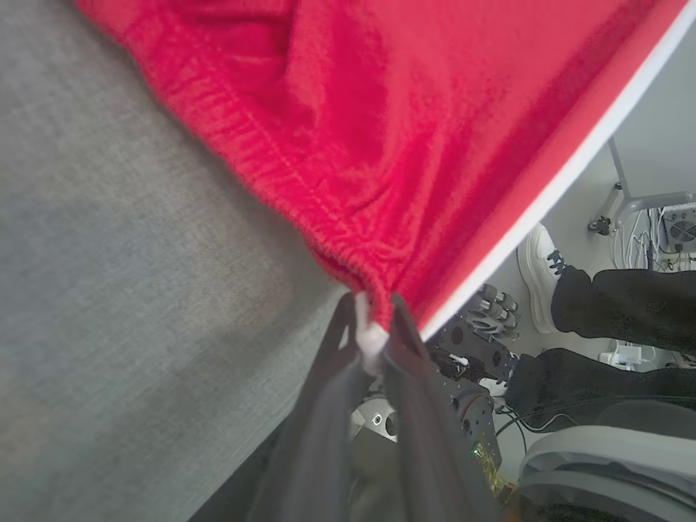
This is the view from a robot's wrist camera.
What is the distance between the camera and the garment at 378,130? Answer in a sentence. The z-distance from the camera to the garment at 378,130 is 12 centimeters.
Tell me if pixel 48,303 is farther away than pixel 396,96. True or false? False.
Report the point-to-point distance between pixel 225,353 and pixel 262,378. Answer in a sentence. The direct distance between pixel 225,353 and pixel 262,378 works out to 2 centimeters.
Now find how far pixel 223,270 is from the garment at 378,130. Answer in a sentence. Taking depth into account, the garment at 378,130 and pixel 223,270 are 7 centimeters apart.
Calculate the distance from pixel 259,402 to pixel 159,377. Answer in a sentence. In the real scene, pixel 259,402 and pixel 159,377 are separated by 4 centimeters, point to point.
